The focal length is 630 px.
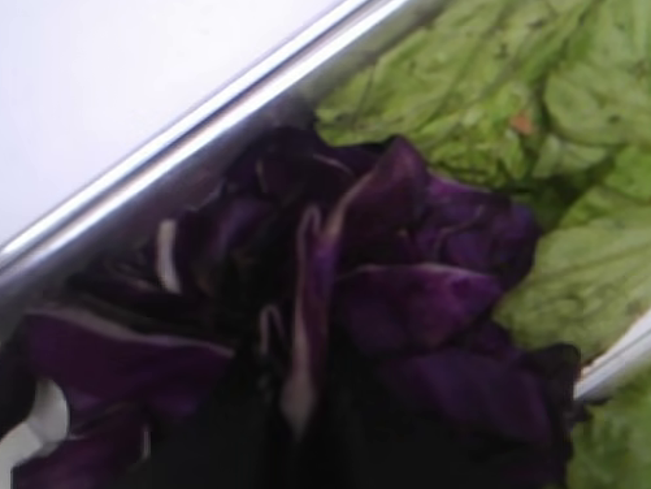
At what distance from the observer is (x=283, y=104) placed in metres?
0.11

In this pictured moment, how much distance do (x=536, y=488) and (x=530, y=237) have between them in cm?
4.6

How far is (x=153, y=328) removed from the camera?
0.370 feet

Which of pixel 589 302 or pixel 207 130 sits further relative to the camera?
pixel 589 302

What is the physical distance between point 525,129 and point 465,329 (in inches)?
1.49

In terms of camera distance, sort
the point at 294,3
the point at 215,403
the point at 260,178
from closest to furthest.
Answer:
the point at 215,403 < the point at 260,178 < the point at 294,3

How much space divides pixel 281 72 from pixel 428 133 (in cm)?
3.3

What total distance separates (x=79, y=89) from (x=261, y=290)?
65 millimetres

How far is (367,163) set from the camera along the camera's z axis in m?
0.12

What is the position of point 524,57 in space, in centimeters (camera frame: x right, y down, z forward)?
(3.6, -3.4, 11.6)

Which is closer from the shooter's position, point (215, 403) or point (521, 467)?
point (215, 403)

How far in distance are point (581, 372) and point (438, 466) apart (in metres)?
0.07

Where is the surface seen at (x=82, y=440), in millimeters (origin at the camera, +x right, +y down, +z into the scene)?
(-45, 36, 117)

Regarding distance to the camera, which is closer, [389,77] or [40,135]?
[389,77]

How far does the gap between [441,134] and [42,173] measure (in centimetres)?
8.6

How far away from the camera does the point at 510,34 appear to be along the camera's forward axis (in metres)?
0.12

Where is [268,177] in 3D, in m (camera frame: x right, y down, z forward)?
(-0.010, -0.012, 0.111)

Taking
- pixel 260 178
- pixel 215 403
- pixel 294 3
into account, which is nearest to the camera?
pixel 215 403

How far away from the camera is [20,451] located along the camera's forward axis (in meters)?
0.14

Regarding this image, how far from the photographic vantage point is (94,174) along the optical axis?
0.451 feet

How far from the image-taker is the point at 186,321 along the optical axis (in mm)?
111

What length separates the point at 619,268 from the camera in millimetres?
121

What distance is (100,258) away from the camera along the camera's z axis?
10.9cm
